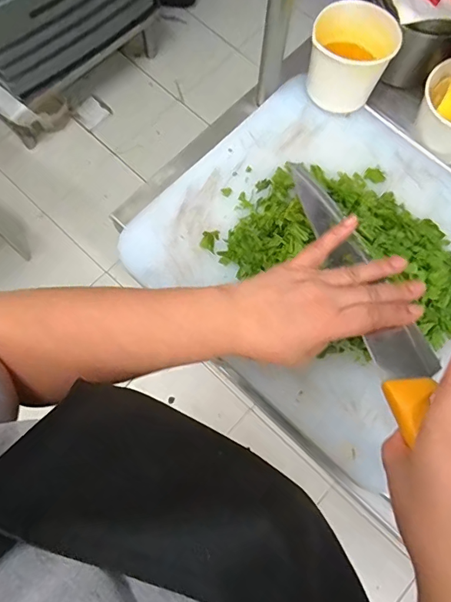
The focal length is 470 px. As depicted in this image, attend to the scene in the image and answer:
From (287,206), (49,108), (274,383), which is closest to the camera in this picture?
(274,383)

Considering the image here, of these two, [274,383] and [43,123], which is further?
[43,123]

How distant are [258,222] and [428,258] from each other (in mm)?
183

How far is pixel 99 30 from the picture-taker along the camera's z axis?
54.38 inches

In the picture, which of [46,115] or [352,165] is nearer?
[352,165]

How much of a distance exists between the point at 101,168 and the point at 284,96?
1.022m

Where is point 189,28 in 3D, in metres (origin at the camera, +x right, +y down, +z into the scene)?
(-0.124, -0.951, 1.652)

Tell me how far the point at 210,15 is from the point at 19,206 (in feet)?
3.432

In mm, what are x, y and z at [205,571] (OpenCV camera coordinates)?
(-9, 118, 201)

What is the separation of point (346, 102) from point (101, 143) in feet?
3.635

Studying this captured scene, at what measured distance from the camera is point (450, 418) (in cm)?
29.3

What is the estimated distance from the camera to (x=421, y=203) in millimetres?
535

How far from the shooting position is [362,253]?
1.367 ft

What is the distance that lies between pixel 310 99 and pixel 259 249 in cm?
21.3

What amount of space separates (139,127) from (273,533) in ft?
4.876

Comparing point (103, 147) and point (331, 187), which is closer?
point (331, 187)

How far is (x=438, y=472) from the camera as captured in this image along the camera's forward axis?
28.8 cm

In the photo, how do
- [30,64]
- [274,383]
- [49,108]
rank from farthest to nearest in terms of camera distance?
[49,108], [30,64], [274,383]

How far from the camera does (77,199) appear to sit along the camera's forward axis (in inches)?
58.43

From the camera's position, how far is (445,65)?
0.533 m

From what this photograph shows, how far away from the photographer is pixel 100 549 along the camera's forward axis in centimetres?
19.2

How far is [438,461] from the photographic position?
29.0 cm

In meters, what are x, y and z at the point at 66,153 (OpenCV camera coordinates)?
(-0.510, -0.473, 1.505)
